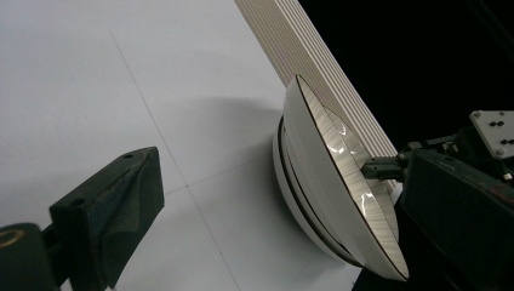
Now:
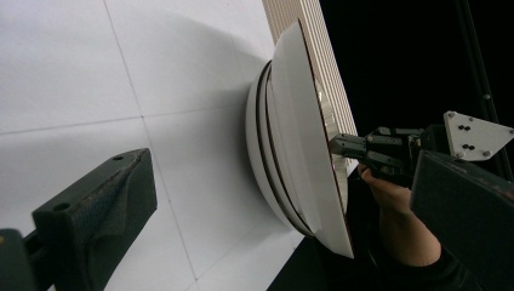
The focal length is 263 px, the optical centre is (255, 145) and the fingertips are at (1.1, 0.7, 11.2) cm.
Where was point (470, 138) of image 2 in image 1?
[507, 133]
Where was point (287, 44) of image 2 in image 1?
[289, 95]
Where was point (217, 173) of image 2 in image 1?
[259, 222]
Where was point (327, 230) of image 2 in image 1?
[367, 255]
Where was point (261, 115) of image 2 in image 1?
[285, 161]
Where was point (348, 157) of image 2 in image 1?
[385, 179]
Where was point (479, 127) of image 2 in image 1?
out of view
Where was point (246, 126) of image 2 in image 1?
[276, 174]
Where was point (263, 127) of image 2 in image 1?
[290, 171]
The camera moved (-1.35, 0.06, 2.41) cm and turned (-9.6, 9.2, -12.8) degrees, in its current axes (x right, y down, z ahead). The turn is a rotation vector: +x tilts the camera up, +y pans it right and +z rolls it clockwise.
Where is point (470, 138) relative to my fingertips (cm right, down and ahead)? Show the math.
Same point in image 1: (507, 133)
Lens distortion: small
Without the rotation = (507, 133) rotated by (9.6, -9.2, 12.8) degrees = (439, 138)
Disparity in x = 439 - 470 = -31 px
Pixels from centre = 439 - 255 = 184 px
Depth = (focal length * move right - pixels from centre * move ahead) / disparity = (263 * (-1.35) - 184 * 2.41) / (-31) = (-355.05 - 443.44) / (-31) = -798.49 / (-31) = 25.8 cm
Right of the camera: about 21.4 cm
Down from the camera: about -0.6 cm
From the fingertips = (right, down, depth) - fingertips = (21.4, -0.6, 25.8) - (1.1, 0.7, 11.2) = (20.3, -1.3, 14.6) cm
Between the fingers? no
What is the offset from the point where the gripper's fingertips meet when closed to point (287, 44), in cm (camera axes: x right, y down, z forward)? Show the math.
Same point in image 1: (289, 95)
Lens distortion: small
Without the rotation = (289, 95) rotated by (9.6, -9.2, 12.8) degrees = (263, 53)
Disparity in x = 263 - 287 = -24 px
Pixels from centre = 263 - 255 = 8 px
Depth = (focal length * move right - pixels from centre * move ahead) / disparity = (263 * (-1.35) - 8 * 2.41) / (-24) = (-355.05 - 19.28) / (-24) = -374.33 / (-24) = 15.6 cm
Right of the camera = (x - centre x) * depth / focal length = (287 - 255) * 15.6 / 263 = 1.9 cm
Down from the camera = (y - centre y) * depth / focal length = (44 - 145) * 15.6 / 263 = -6.0 cm
From the fingertips = (right, down, depth) - fingertips = (1.9, -6.0, 15.6) - (1.1, 0.7, 11.2) = (0.8, -6.7, 4.4) cm
Between the fingers? no
